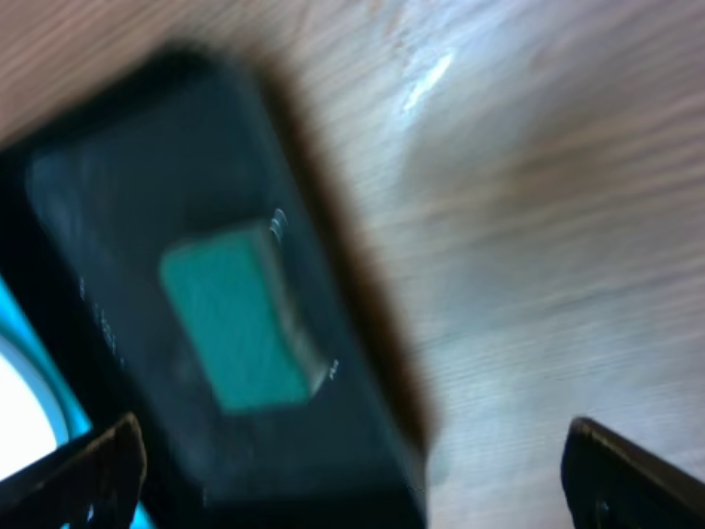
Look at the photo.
Whats the length of the green sponge
(in millimeters) Answer in JSON. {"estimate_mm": 95}
What depth does the camera see the green sponge at? (in millimeters) Answer in JSON. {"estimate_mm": 234}
